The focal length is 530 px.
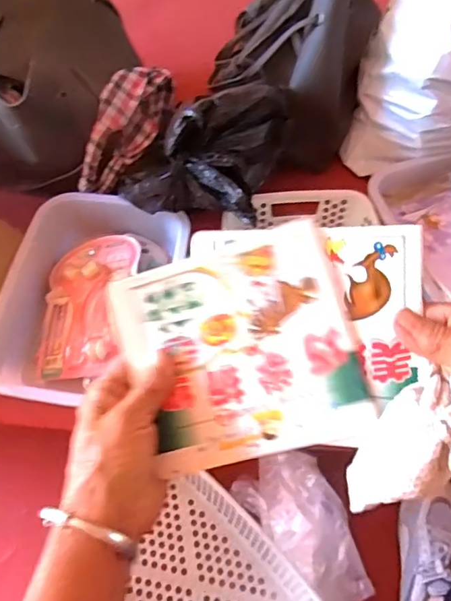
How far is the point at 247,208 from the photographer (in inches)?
20.38

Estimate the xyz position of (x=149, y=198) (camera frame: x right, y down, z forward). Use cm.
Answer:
(-9.3, -12.6, 64.2)

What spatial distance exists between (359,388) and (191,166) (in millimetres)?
351

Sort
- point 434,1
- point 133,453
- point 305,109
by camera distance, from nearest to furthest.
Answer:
1. point 133,453
2. point 434,1
3. point 305,109

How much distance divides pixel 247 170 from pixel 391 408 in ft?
1.406

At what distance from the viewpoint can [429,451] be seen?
0.280 metres

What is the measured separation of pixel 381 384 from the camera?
0.316m

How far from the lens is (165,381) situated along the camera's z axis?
334 mm

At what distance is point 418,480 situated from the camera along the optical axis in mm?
279

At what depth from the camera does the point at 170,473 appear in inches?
13.16

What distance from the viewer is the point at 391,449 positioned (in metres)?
0.296

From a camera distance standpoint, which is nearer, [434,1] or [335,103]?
[434,1]

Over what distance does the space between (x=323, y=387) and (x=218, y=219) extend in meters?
0.383

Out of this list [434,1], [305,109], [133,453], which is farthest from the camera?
[305,109]

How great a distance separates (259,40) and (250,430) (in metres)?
0.646

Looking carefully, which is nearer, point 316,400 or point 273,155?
point 316,400

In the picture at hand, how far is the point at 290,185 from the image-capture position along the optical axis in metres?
0.774

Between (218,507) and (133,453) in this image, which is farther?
(218,507)

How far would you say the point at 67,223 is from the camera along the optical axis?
28.70 inches

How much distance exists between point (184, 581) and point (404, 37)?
76.9 cm

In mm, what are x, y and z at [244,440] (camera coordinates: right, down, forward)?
(12, 88, 332)

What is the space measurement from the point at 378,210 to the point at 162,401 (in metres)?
0.473

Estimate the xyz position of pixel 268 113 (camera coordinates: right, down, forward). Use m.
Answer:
(0.054, -0.235, 0.657)
